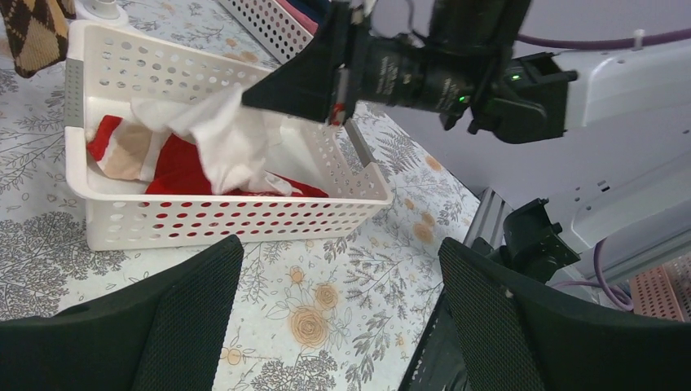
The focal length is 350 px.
**Question:** Tell me how far into the scene pixel 141,349 sits, measured from the camera. (in inches) Digits only.
**Answer:** 3.0

**Question:** How far away does pixel 363,257 sit from the point where this was shot (inches)? Digits only.
**Answer:** 17.3

**Question:** Quick one: depth of pixel 323,148 (inches)? Digits only.
**Answer:** 19.3

**Question:** Tell me if pixel 229,184 is nearer to the camera than 25 in. Reply YES or NO.
**Answer:** YES

**Question:** Estimate the real-world distance between pixel 229,184 and pixel 288,149. (in inches) Digits only.
**Answer:** 6.2

**Question:** Could you tell me how far apart pixel 455,79 and pixel 363,257 really are (inches)? Digits only.
**Answer:** 9.2

